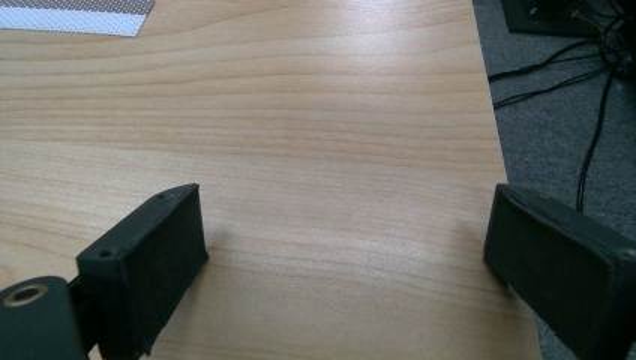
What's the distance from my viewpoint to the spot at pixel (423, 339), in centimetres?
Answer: Close to 9.0 cm.
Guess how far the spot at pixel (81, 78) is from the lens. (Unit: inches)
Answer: Around 5.3 in.
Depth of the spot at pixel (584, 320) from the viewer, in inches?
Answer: Estimated at 2.3 in.
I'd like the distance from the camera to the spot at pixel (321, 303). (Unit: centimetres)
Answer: Close to 9.4 cm.
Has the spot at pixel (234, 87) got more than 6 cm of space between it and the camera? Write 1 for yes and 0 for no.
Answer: 1
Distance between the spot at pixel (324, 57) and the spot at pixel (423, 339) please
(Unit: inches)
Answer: ~4.4 in
